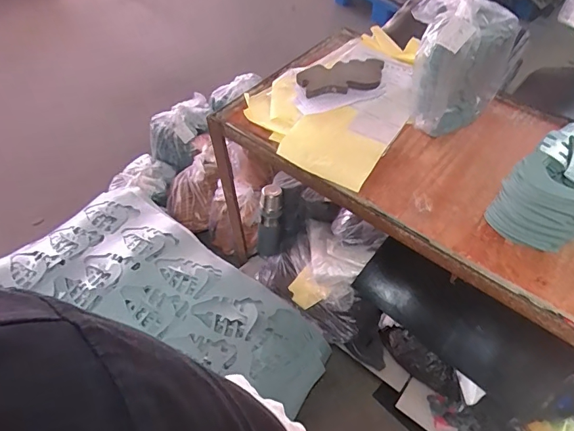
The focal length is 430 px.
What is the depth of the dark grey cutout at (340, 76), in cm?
100.4
